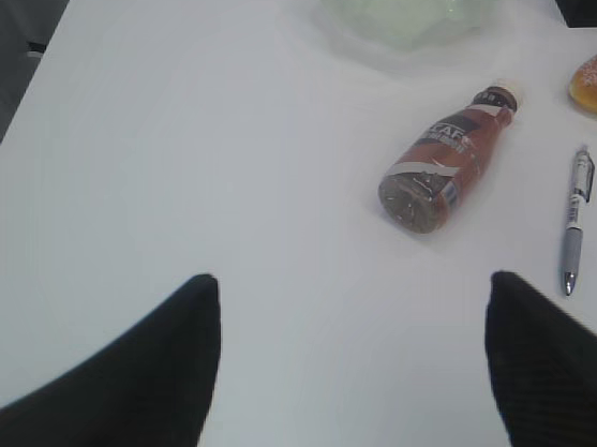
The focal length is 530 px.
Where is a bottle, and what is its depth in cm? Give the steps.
Location: (427, 183)
Edge pixels: (428, 129), (481, 174)
Size in pixels = √((481 − 428)² + (174 − 129)²) = 70 px
Real size ≈ 5.2 cm
Depth = focal length × real size / size in pixels = 530 × 5.2 / 70 = 39.4 cm
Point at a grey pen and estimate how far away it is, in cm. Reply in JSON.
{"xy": [584, 168], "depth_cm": 44.3}
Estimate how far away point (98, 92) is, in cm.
50.6
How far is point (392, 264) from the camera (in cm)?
39.4
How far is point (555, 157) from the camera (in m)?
0.46
